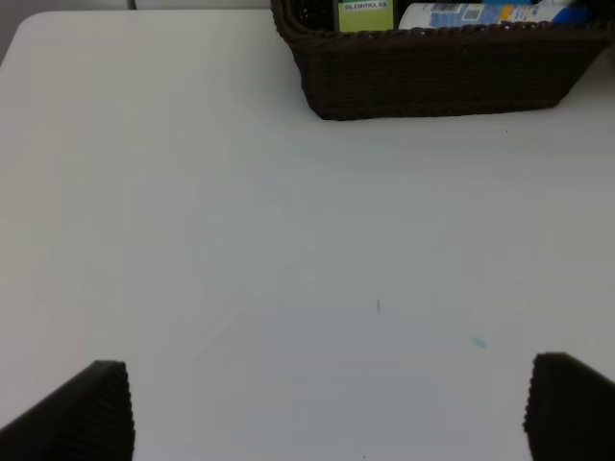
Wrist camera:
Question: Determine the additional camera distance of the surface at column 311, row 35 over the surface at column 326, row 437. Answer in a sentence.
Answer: The front-to-back separation from the surface at column 326, row 437 back to the surface at column 311, row 35 is 0.103 m.

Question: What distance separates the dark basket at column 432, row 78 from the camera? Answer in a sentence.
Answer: The distance between the lens and the dark basket at column 432, row 78 is 0.532 m.

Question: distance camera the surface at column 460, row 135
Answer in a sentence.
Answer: From the lens, the surface at column 460, row 135 is about 0.569 m away.

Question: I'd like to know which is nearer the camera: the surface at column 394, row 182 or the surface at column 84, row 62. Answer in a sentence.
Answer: Of the surface at column 84, row 62 and the surface at column 394, row 182, the one nearer the lens is the surface at column 394, row 182.

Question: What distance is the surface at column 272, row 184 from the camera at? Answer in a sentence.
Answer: Seen from the camera, the surface at column 272, row 184 lies at a depth of 0.528 m.

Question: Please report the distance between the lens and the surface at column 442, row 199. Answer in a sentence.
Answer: The image puts the surface at column 442, row 199 at a depth of 0.520 m.

